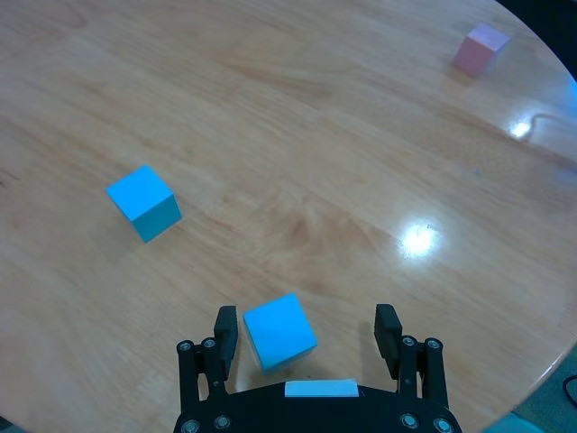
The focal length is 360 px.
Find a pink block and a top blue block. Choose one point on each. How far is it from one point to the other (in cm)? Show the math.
Pink block: at (483, 44), depth ≈ 31.4 cm
Top blue block: at (139, 191), depth ≈ 21.6 cm
Gap across the image ≈ 30.2 cm
Depth gap = 31.4 - 21.6 = 9.8 cm
Straight-line distance = √(gap across the image² + depth gap²) = √(30.2² + 9.8²) = 31.8 cm
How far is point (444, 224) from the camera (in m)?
0.255
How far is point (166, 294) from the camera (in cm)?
21.7
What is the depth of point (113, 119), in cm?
28.3
